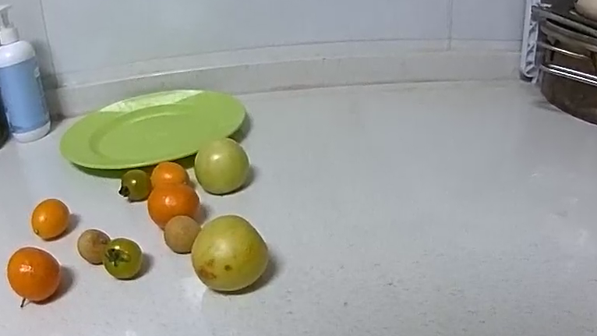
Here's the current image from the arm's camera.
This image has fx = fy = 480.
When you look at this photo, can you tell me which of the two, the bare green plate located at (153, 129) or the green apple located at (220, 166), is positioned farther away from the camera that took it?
the bare green plate
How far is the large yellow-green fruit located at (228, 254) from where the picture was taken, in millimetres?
~301 millimetres
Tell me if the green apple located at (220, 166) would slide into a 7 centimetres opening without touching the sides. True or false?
true
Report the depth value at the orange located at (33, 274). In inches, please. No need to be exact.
~12 inches
